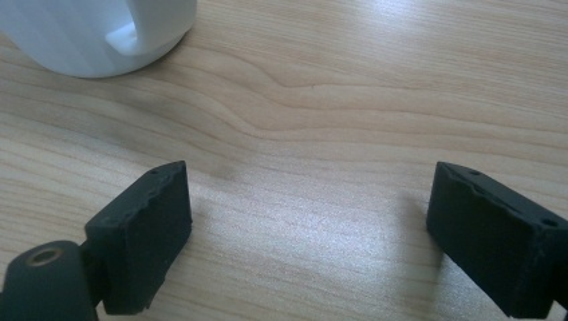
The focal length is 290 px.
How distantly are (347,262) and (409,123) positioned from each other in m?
0.065

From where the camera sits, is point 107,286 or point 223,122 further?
point 223,122

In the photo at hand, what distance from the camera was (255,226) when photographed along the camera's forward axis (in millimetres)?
102

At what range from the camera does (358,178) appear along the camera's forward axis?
0.365 feet

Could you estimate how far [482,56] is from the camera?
141 mm

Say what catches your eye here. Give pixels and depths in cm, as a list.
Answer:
- mug (101, 34): 10.9 cm

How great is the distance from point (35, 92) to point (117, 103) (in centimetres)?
3.9

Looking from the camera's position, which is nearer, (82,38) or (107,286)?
(107,286)

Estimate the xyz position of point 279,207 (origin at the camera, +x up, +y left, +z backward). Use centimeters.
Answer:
(-1.7, 0.1, -10.6)

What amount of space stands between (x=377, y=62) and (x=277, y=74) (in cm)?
4.8

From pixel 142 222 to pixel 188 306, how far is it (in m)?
0.041

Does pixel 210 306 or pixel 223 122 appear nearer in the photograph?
pixel 210 306

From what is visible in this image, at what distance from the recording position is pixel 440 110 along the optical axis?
126 mm

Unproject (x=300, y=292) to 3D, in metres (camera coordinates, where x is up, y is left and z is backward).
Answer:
(-0.042, -0.006, -0.093)

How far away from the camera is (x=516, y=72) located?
0.448ft

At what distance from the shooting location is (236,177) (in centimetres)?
11.1

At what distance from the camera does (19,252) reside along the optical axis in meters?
0.098

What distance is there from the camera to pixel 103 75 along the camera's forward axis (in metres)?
0.127
